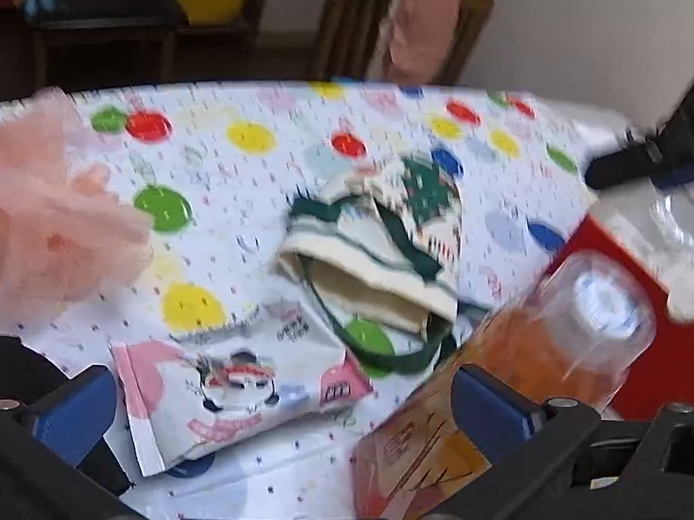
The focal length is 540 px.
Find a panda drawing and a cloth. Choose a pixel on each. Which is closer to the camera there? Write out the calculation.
Panda drawing: pixel (239, 384), depth ≈ 27.1 cm
Cloth: pixel (419, 24), depth ≈ 105.7 cm
Comparison: 27.1 < 105.7
Answer: panda drawing
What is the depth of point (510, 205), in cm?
51.0
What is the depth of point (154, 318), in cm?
33.1
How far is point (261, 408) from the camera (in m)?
0.261
